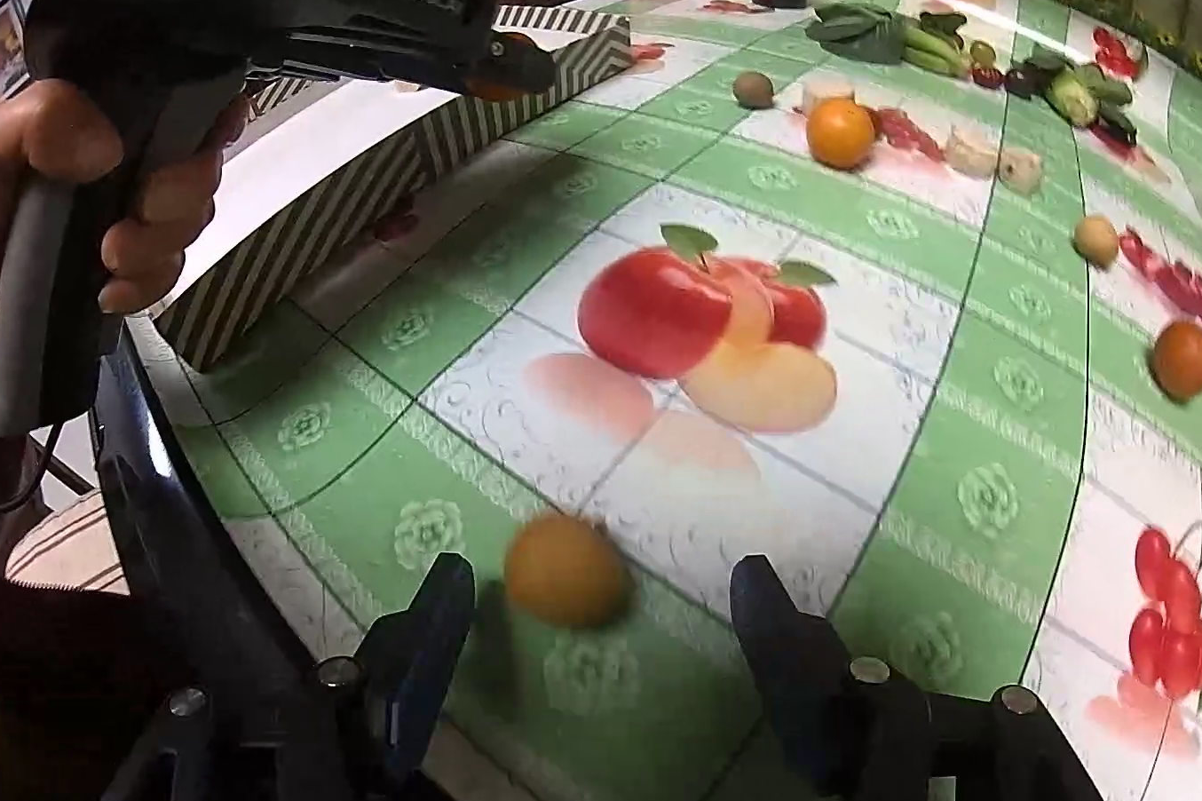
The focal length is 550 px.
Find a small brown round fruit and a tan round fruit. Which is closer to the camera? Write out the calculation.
Small brown round fruit: pixel (566, 572), depth ≈ 11.6 cm
Tan round fruit: pixel (754, 91), depth ≈ 24.8 cm
Depths: 11.6 < 24.8
Answer: small brown round fruit
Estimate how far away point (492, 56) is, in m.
0.152
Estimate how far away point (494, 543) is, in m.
0.138
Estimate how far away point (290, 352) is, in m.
0.192
